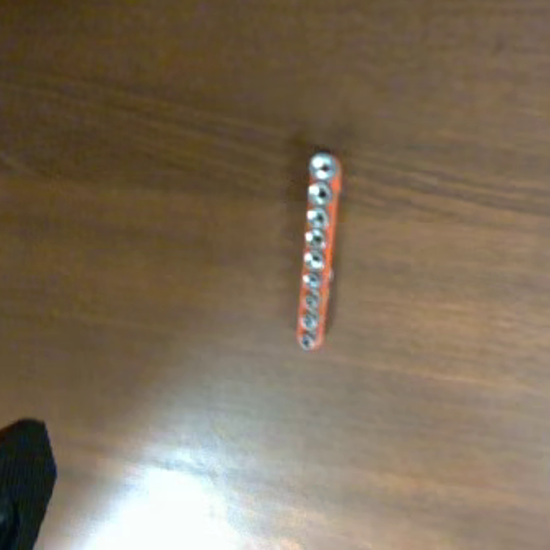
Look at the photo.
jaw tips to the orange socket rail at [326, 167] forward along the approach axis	240 mm
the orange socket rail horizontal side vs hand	right
